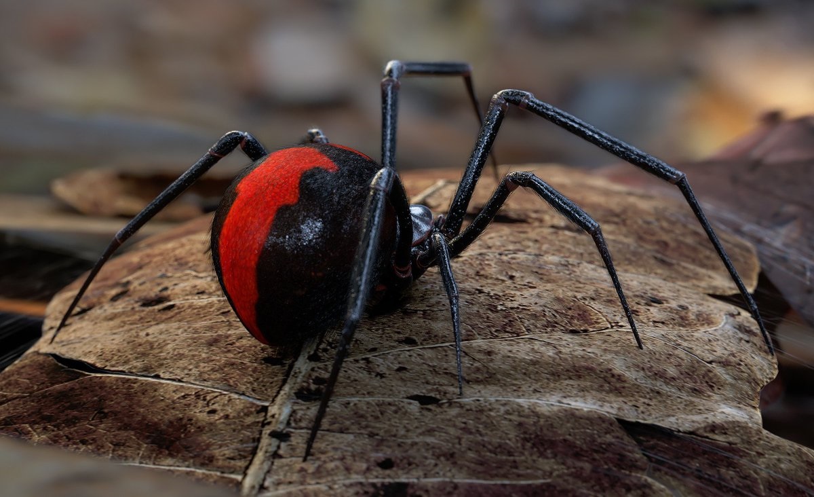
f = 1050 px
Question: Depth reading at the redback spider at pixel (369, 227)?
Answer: Estimated at 2 inches.

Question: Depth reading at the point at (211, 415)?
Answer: Estimated at 2 inches.

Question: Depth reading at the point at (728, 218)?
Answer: Estimated at 3 inches.

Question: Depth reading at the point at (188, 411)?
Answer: Estimated at 2 inches.

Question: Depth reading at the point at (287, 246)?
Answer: Estimated at 2 inches.

